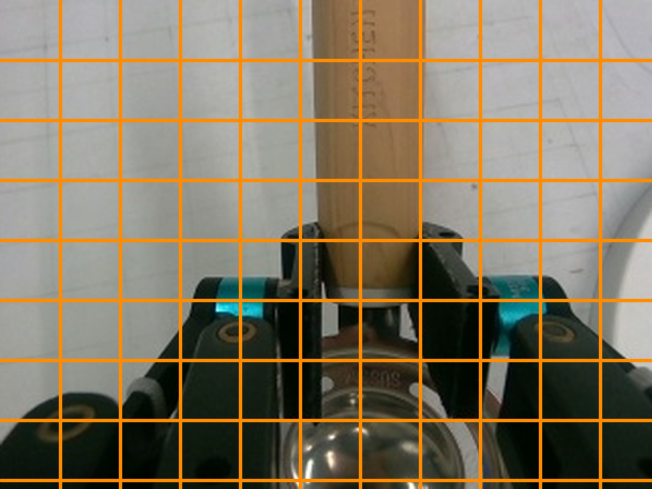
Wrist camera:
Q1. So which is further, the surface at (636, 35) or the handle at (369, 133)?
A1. The surface at (636, 35).

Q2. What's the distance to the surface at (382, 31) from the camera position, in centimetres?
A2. 9 centimetres.

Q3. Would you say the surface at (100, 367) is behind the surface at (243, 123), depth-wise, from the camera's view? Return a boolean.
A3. False

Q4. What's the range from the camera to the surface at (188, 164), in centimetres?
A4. 15 centimetres.

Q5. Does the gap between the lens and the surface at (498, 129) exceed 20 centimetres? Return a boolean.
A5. False

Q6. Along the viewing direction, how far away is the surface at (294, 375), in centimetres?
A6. 8 centimetres.

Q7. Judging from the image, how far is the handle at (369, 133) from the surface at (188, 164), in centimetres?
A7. 8 centimetres.

